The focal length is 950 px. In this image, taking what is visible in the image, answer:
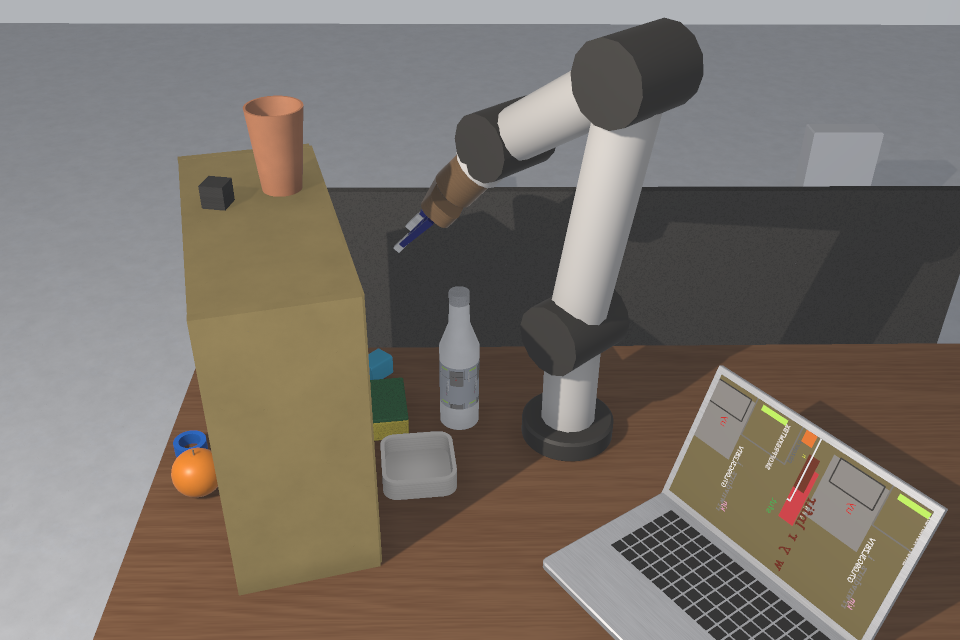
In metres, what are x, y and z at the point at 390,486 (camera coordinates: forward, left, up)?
(1.326, 0.125, -0.232)

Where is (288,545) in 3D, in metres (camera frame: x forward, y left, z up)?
(1.171, 0.235, -0.277)

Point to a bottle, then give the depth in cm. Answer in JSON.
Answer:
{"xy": [459, 365], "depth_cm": 139.9}

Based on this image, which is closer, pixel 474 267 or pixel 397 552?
pixel 397 552

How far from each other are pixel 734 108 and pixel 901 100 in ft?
2.778

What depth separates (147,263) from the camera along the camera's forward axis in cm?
322.1

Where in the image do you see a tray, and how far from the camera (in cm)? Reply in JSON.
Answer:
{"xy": [418, 465], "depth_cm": 139.3}

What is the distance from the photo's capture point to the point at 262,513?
113.2 centimetres

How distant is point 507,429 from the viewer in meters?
1.468

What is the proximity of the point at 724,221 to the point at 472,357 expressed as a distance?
0.724 meters

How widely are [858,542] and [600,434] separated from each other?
40.1 cm

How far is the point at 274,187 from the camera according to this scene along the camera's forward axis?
3.945 ft

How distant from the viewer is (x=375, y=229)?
1860 millimetres

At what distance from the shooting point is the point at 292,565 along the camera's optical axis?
3.907 ft

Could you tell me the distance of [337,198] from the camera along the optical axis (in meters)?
1.821

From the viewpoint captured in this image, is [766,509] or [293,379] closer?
[293,379]

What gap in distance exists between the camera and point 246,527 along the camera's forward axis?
3.729ft

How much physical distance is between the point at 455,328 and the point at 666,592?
46.5 cm

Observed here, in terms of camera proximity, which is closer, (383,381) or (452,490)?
(452,490)
